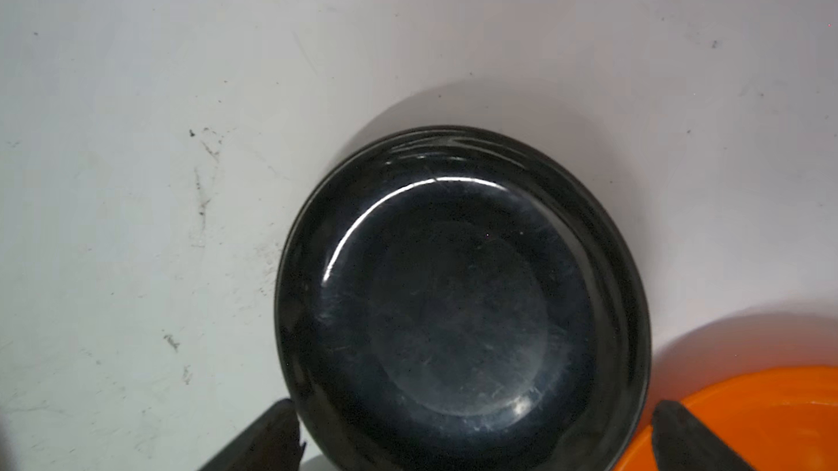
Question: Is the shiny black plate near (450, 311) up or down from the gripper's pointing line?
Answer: Down.

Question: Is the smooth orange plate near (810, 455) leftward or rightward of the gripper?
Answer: Right.

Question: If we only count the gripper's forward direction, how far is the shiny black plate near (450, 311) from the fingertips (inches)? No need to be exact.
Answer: 3 in.

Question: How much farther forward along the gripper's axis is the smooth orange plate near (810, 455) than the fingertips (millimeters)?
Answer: 23 mm.

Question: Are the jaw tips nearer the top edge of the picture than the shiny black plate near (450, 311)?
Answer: No.

